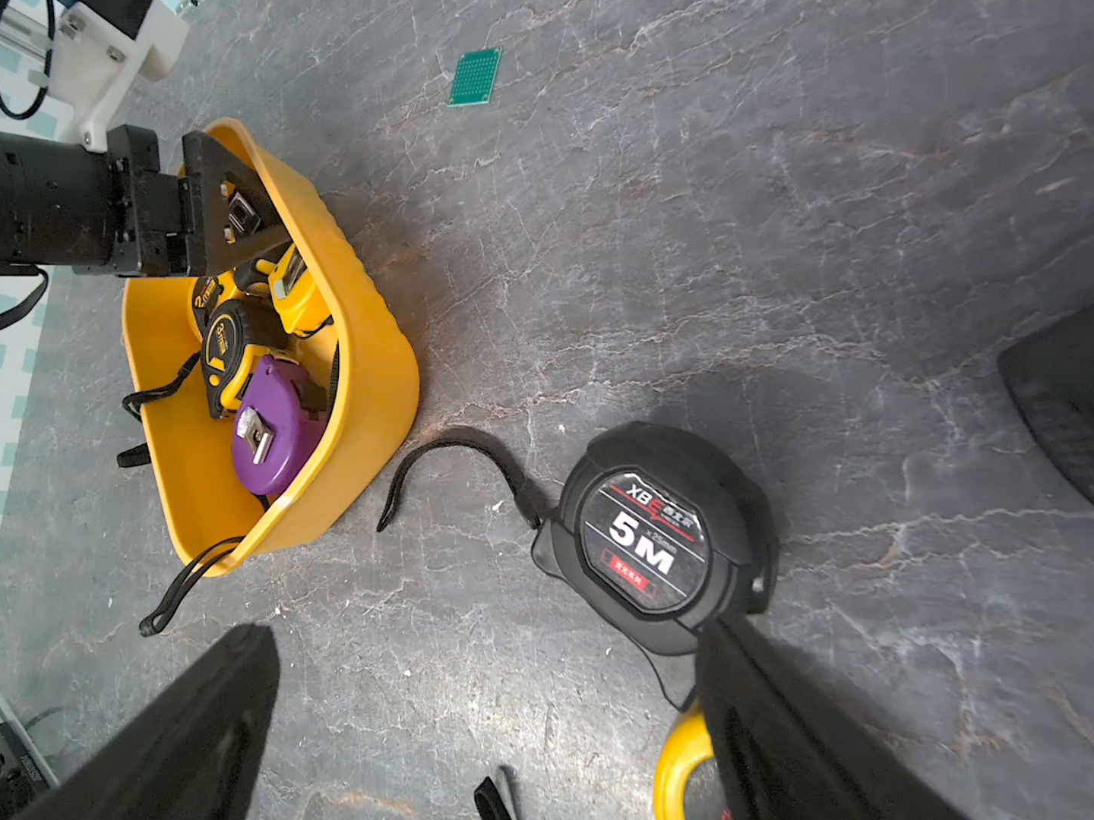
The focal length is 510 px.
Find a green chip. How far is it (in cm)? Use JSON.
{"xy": [473, 84], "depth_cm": 29.3}
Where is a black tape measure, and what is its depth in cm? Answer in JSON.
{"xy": [656, 536], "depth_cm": 16.2}
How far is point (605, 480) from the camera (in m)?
0.172
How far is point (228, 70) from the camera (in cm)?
47.4
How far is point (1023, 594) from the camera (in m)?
0.144
